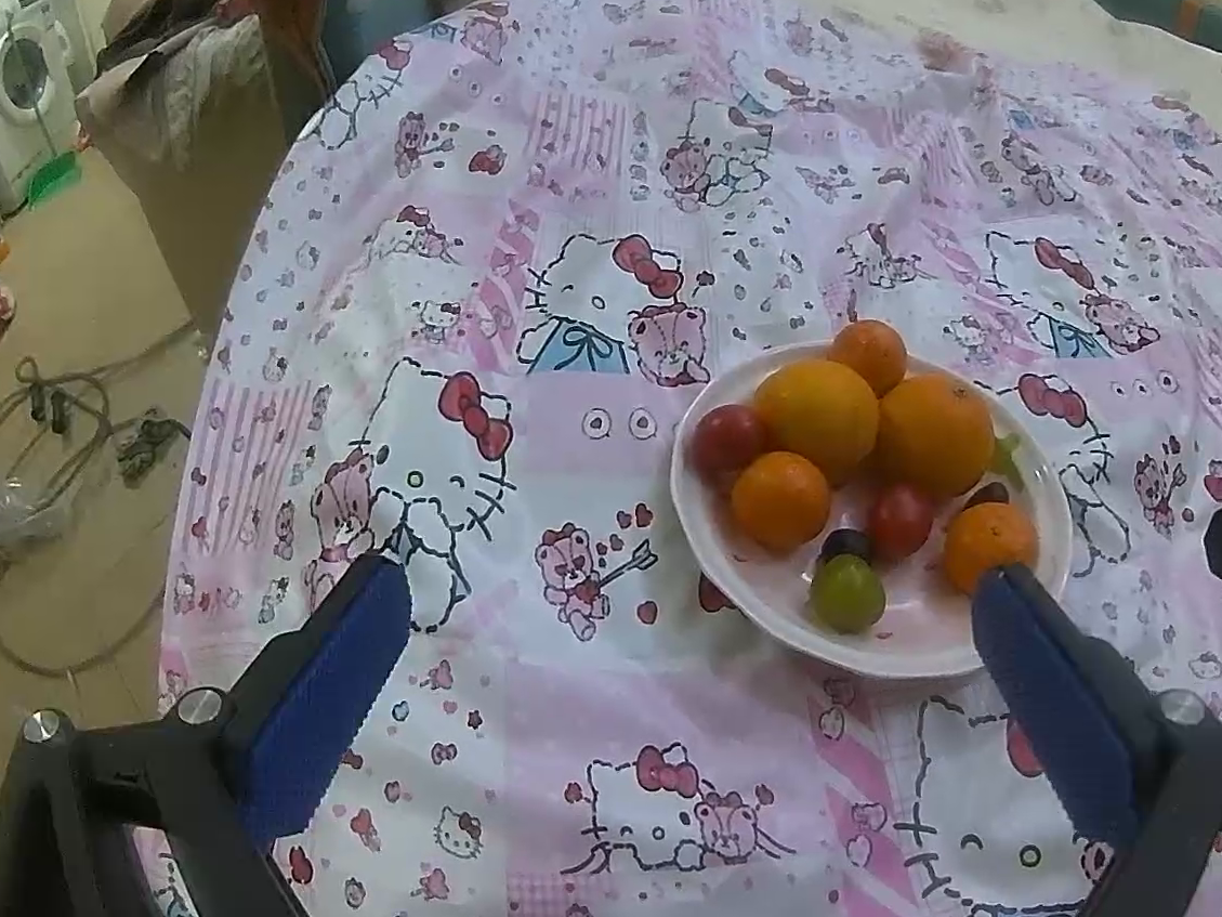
Exceeds 0.07 m in width: the small orange near 784,492? Reply YES or NO. NO.
Do you think the small orange near 784,492 or the pink cartoon-print quilt near 598,804 is closer to the camera? The pink cartoon-print quilt.
what is distance of the white plate near 922,638 to the camera 0.26 m.
